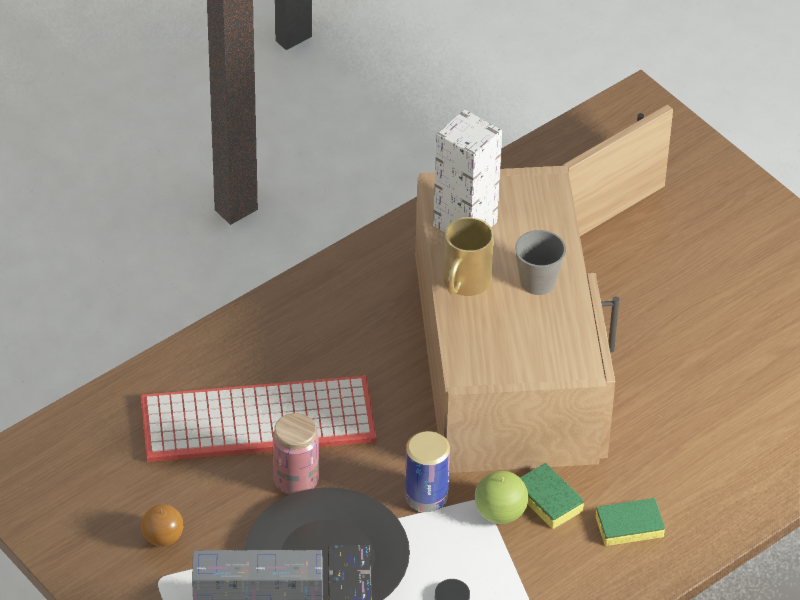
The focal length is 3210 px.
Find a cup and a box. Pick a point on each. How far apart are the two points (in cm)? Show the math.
Cup: pixel (539, 260), depth ≈ 499.2 cm
Box: pixel (467, 171), depth ≈ 492.3 cm
Difference across the image ≈ 17.7 cm
Depth difference = 499.2 − 492.3 = 6.9 cm
Straight-line distance = √(difference across the image² + depth difference²) = √(17.7² + 6.9²) = 19.0 cm
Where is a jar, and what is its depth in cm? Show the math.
Location: (295, 453)
Edge pixels: (295, 413), (295, 492)
Apparent span = 492 − 413 = 79 px
Physical span ≈ 12.8 cm
Distance = focal length × physical span ÷ apparent span = 3210 × 12.8 ÷ 79 = 520.1 cm
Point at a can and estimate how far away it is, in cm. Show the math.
Location: (427, 471)
Edge pixels: (406, 470), (448, 472)
Apparent span = √((448 − 406)² + (472 − 470)²) = 42 px
Physical span ≈ 6.4 cm
Distance = focal length × physical span ÷ apparent span = 3210 × 6.4 ÷ 42 = 489.1 cm
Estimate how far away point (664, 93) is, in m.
5.547
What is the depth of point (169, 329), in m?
6.063
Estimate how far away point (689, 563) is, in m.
4.851
